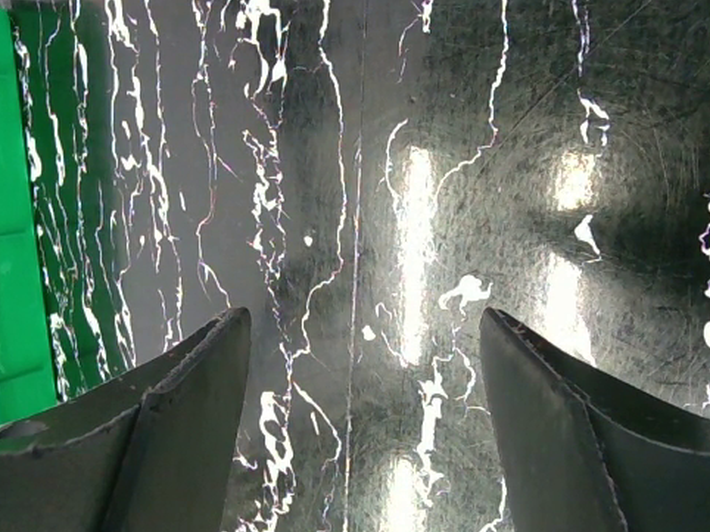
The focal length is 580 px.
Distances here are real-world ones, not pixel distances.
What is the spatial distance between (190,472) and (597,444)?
6.8 centimetres

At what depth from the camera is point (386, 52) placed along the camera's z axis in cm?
20.5

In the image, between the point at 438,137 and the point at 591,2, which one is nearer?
the point at 591,2

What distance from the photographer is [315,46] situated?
8.97 inches

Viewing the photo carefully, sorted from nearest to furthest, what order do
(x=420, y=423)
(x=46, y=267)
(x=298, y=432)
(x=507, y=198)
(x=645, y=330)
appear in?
(x=645, y=330) < (x=507, y=198) < (x=420, y=423) < (x=298, y=432) < (x=46, y=267)

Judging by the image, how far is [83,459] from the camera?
0.066 meters

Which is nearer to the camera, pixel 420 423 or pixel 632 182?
pixel 632 182

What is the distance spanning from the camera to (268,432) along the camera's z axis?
0.307 meters

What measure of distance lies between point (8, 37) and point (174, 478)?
46.5 cm

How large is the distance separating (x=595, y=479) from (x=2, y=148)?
500 millimetres

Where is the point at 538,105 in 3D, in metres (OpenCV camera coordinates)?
(0.055, -0.048, 0.171)

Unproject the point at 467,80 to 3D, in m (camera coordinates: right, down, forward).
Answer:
(0.037, -0.061, 0.185)

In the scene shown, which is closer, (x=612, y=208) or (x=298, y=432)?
(x=612, y=208)

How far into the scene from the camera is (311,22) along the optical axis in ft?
0.743

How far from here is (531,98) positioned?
6.77 inches

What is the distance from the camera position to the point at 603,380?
0.096 meters

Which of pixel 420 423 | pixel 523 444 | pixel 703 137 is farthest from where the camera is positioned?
pixel 420 423

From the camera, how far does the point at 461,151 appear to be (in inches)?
7.56

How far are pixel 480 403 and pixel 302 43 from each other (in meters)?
0.157

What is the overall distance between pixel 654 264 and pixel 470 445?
9.8 cm

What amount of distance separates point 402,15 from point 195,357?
5.64 inches

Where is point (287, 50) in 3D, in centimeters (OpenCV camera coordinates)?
(-2.8, -9.0, 23.9)

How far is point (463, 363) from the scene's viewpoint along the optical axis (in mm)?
210
